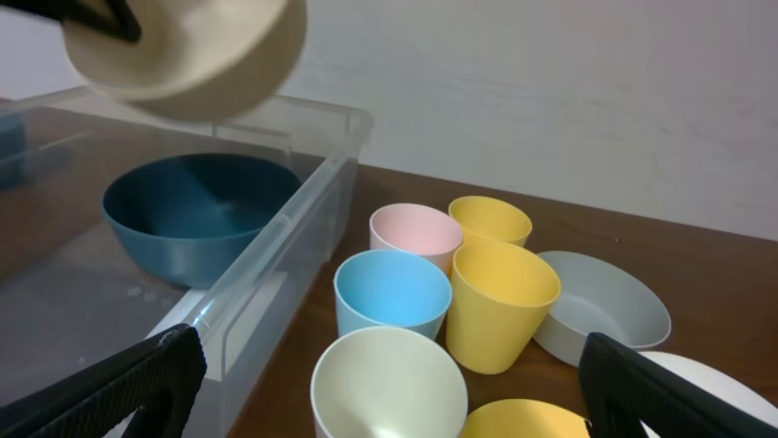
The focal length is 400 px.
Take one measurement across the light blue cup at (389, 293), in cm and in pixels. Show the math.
True span ≈ 7.7 cm
Edges: (335, 291), (452, 296)
Span in pixels = √((452 - 335)² + (296 - 291)²) = 117 px
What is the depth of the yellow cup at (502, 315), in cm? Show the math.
True span ≈ 9.8 cm
Edges: (496, 372), (510, 245)
Span in pixels = √((510 - 496)² + (372 - 245)²) = 128 px
Distance from the camera = focal length · true span / span in pixels = 400 · 9.8 / 128 = 30.6 cm
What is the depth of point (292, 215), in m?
0.219
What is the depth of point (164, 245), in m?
0.290
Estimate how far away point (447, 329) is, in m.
0.307
